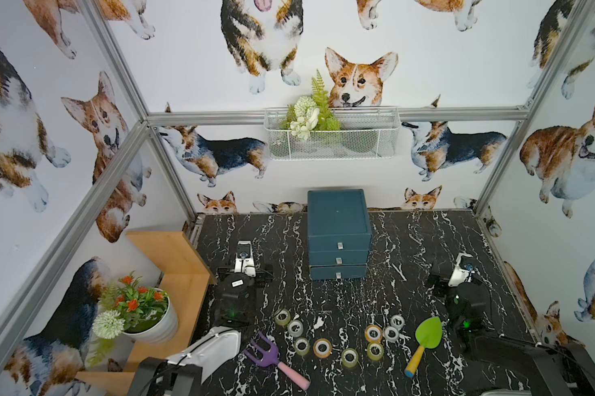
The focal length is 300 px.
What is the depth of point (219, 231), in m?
1.184
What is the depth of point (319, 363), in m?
0.862
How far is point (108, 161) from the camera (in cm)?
78.4
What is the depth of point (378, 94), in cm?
91.8
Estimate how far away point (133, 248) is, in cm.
86.1
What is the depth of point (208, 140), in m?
1.021
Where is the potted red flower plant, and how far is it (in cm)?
(148, 316), 76.7 cm
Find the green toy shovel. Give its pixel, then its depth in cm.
(428, 334), 91.4 cm
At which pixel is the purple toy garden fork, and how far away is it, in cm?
(269, 357), 86.7 cm
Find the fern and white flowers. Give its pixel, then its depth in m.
(306, 114), 0.806 m
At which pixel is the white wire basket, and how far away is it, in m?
(364, 133), 0.862 m
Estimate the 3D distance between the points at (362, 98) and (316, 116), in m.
0.219
